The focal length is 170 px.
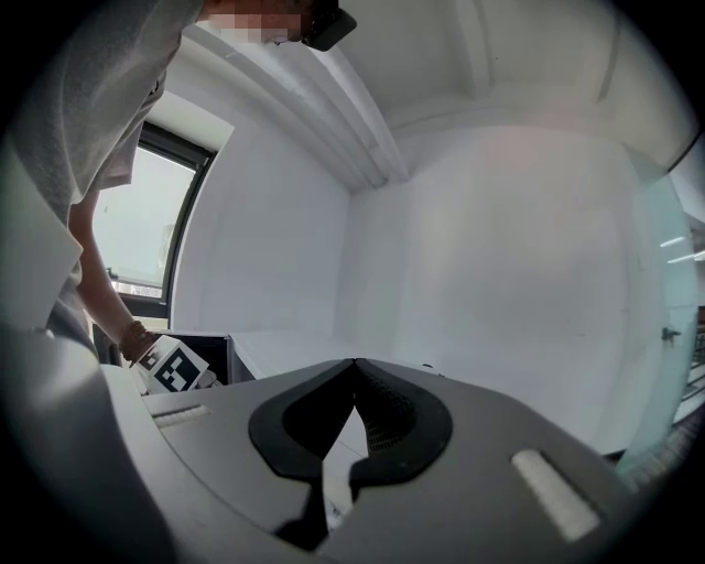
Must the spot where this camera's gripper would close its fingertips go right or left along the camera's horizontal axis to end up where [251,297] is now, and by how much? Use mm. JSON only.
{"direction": "left", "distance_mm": 509}

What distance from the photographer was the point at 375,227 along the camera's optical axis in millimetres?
1227

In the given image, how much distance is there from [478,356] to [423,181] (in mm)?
1197

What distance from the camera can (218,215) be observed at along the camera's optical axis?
57.5 centimetres

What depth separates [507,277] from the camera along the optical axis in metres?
0.725

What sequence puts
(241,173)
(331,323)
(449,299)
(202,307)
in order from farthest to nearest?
(331,323) → (449,299) → (241,173) → (202,307)

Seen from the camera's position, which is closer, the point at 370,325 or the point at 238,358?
the point at 238,358

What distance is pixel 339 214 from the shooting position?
4.232 feet

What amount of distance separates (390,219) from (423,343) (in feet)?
2.858

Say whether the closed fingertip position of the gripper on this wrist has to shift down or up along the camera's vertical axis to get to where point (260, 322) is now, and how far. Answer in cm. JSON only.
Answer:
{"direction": "down", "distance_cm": 15.2}

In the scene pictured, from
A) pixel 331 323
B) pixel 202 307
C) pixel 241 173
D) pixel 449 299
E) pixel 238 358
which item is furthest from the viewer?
pixel 331 323

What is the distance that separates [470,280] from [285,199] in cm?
116.1

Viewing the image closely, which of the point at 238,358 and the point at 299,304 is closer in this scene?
the point at 238,358

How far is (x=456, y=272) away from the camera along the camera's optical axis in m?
0.886

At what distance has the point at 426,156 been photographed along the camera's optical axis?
1.054 metres

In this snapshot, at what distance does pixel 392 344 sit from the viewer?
103.6 cm

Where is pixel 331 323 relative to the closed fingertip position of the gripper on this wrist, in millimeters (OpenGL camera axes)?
(-180, -259, -1157)

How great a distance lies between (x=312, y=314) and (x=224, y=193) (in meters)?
0.859

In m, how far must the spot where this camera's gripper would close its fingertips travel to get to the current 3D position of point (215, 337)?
0.374

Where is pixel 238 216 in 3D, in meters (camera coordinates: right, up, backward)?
(-0.550, 0.315, -0.664)

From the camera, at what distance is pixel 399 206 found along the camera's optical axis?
1139 millimetres

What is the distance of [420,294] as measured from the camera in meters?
0.988

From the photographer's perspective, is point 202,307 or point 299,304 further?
point 299,304

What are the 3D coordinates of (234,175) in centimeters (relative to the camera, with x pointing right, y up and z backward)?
(-56.6, 50.3, -60.0)

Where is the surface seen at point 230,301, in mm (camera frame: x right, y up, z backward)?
(-573, -84, -664)

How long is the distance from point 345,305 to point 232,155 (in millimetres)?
1153

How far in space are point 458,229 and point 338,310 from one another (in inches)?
39.82
